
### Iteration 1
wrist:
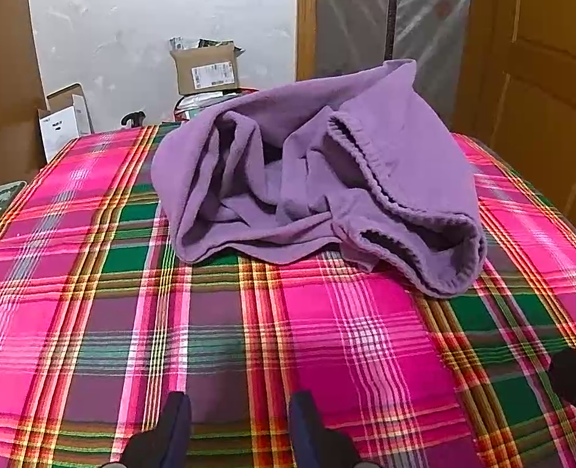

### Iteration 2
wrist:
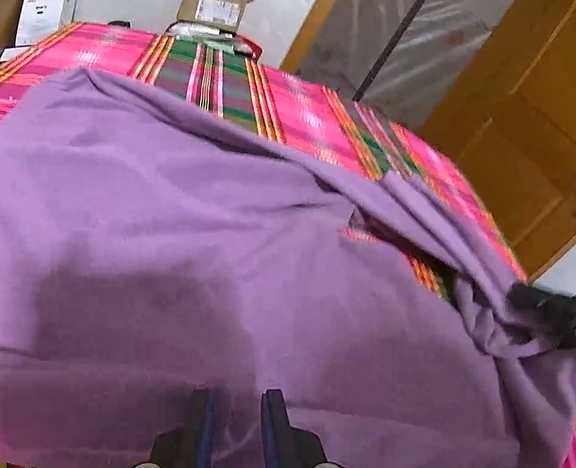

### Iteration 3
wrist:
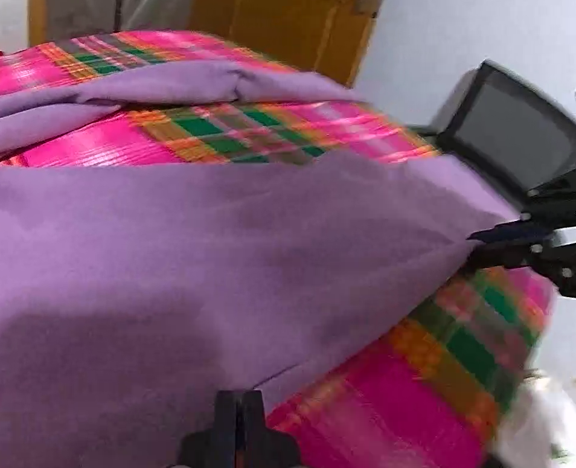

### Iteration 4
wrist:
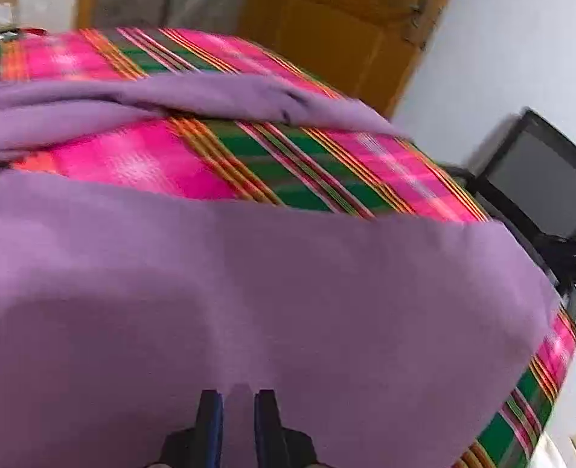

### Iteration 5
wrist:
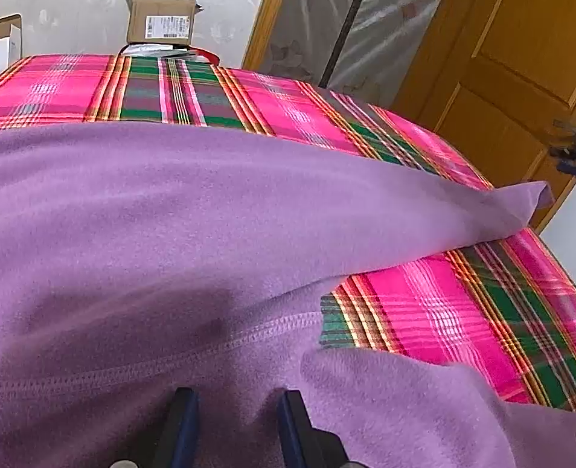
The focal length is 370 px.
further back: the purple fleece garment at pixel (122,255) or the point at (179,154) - the point at (179,154)
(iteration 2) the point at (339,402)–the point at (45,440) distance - 13.8 centimeters
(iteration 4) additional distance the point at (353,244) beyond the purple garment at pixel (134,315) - 9.7 centimeters
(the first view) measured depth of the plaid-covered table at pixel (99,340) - 21.8 centimeters
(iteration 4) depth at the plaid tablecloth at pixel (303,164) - 32.0 centimeters
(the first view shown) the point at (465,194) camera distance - 35.6 centimeters
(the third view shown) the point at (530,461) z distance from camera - 39.0 centimeters
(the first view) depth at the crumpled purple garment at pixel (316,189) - 30.1 centimeters
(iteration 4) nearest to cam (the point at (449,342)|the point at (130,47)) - the point at (449,342)
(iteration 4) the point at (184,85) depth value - 30.1 centimeters
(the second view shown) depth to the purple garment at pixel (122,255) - 16.7 centimeters
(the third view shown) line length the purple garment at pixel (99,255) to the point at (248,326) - 8.2 centimeters
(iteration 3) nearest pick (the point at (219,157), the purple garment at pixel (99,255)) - the purple garment at pixel (99,255)
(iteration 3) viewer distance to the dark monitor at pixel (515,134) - 95.0 centimeters
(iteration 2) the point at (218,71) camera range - 45.2 centimeters
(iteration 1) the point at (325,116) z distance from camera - 30.1 centimeters
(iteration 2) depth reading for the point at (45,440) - 9.5 centimeters
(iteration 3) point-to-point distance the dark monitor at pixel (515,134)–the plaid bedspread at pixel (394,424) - 111.0 centimeters
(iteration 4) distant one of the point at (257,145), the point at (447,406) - the point at (257,145)
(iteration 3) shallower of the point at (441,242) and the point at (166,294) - the point at (166,294)
